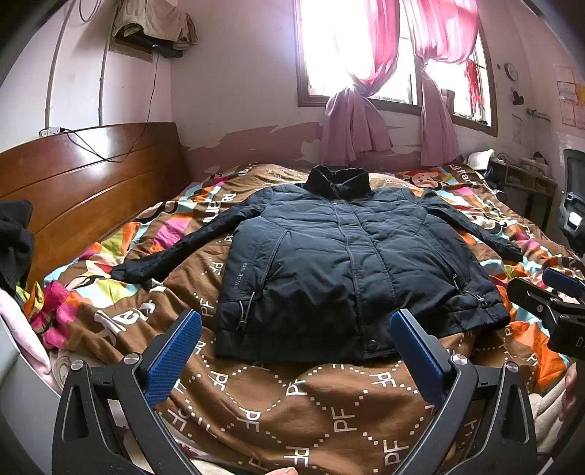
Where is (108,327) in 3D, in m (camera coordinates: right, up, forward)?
(-0.262, -0.115, 0.219)

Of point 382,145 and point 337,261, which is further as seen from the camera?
point 382,145

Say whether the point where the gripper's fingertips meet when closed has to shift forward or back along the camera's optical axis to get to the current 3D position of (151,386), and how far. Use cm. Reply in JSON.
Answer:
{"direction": "back", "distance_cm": 7.2}

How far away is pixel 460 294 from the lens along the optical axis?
29.6cm

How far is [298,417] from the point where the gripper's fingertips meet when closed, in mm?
163

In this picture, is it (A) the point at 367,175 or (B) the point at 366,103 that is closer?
(A) the point at 367,175

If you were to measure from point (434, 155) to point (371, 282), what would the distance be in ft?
4.918

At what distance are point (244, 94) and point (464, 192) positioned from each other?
59.63 inches

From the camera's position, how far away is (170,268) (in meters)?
0.468

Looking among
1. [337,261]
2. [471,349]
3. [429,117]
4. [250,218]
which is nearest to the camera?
[471,349]

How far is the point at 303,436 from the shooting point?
0.565 ft

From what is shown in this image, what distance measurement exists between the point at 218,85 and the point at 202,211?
3.610ft

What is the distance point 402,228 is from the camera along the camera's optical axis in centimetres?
49.1

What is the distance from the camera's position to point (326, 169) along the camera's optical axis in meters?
0.790

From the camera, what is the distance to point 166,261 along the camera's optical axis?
472 millimetres

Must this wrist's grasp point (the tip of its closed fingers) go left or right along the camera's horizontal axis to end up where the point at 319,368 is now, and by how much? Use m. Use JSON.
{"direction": "right", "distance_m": 0.034}

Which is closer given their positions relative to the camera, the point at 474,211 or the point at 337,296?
the point at 337,296

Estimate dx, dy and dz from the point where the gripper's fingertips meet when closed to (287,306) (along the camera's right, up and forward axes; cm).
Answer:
(-0.7, -4.9, 17.3)

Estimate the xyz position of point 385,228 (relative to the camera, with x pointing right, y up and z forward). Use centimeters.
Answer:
(20.8, 4.0, 47.8)

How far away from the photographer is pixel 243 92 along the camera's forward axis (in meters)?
1.227

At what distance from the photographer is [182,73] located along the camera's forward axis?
1113mm

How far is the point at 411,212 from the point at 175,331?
0.610 meters

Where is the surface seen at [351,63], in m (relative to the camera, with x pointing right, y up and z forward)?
(0.381, 1.209, 1.076)

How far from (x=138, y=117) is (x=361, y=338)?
140.4 cm

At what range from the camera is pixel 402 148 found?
1361mm

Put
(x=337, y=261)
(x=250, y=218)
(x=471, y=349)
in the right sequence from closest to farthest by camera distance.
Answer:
1. (x=471, y=349)
2. (x=337, y=261)
3. (x=250, y=218)

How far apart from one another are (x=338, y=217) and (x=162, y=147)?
118.2 cm
